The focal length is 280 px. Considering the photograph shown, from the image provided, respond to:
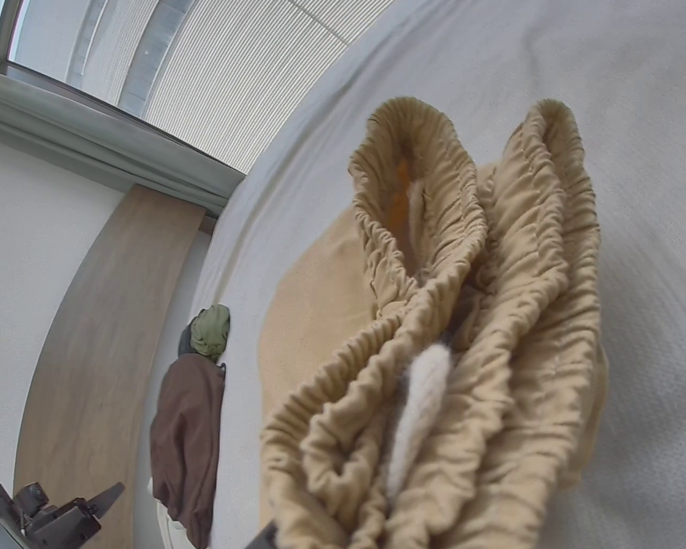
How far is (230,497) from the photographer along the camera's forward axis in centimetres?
27.1

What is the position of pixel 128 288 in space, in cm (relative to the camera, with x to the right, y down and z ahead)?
(-83.2, 3.5, 95.7)

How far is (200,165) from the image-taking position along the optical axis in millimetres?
1205

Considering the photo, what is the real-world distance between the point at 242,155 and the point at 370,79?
3.501 ft

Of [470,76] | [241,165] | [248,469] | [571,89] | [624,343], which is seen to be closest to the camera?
[624,343]

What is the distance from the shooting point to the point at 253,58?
0.98m

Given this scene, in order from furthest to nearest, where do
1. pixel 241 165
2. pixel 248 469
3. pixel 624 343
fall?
pixel 241 165 > pixel 248 469 > pixel 624 343

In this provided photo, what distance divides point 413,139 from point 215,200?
1.43 metres

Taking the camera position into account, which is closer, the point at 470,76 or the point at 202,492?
the point at 470,76

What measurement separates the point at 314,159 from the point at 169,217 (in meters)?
1.12

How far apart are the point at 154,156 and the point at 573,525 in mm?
1530

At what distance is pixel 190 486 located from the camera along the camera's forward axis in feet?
1.13

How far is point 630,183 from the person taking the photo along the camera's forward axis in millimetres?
77

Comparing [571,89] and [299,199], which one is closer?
[571,89]

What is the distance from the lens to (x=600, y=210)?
8.6 cm

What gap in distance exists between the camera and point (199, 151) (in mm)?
1212

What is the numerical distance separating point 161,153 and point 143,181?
0.586ft

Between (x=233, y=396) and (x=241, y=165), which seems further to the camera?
(x=241, y=165)

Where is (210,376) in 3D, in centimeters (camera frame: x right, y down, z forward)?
(-22.6, 16.4, 43.3)

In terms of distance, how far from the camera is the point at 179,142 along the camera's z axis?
1181mm

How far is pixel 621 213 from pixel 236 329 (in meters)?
0.47

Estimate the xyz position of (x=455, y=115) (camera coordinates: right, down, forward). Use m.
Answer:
(0.082, -0.124, 0.189)

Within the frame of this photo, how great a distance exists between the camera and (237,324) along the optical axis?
438mm
